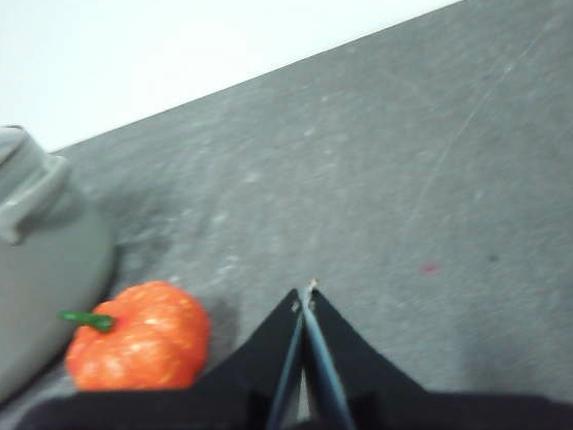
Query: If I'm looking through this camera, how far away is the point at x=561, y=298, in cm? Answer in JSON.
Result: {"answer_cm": 23.4}
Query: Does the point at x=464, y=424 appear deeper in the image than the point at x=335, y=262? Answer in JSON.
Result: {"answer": false}
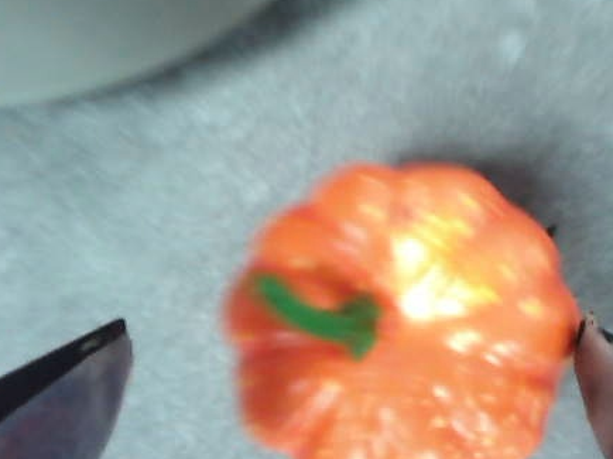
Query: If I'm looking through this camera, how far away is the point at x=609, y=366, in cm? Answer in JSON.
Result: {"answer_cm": 11.4}
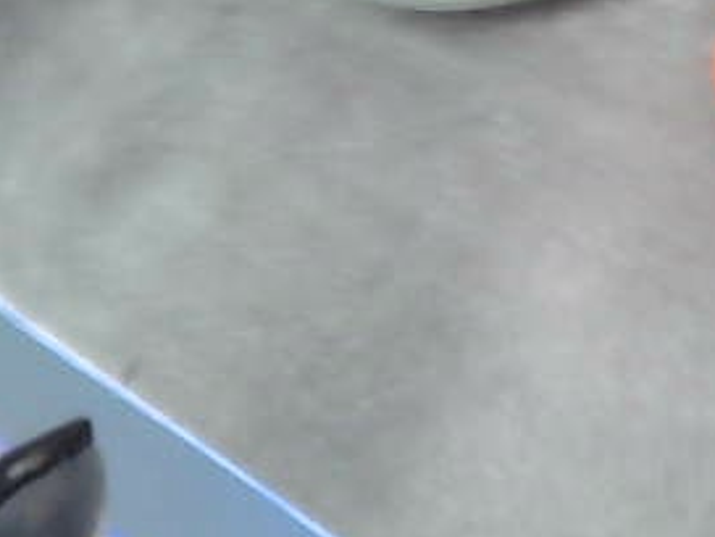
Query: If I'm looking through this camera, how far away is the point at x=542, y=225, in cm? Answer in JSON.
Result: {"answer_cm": 40.9}
